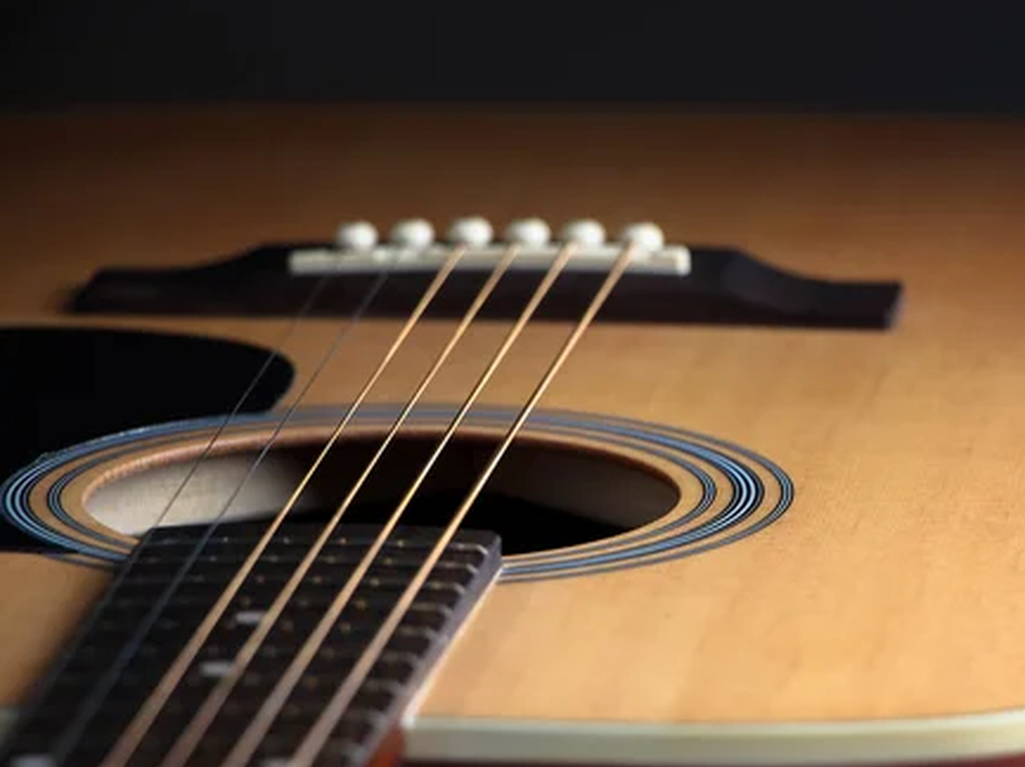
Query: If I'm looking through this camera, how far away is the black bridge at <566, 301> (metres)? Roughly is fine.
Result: Roughly 0.78m
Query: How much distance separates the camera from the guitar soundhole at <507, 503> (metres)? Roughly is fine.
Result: Roughly 0.71m
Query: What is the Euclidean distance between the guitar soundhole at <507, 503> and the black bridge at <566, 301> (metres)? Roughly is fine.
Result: Roughly 0.08m
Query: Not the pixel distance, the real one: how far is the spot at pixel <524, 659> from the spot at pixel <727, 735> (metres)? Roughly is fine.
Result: Roughly 0.04m
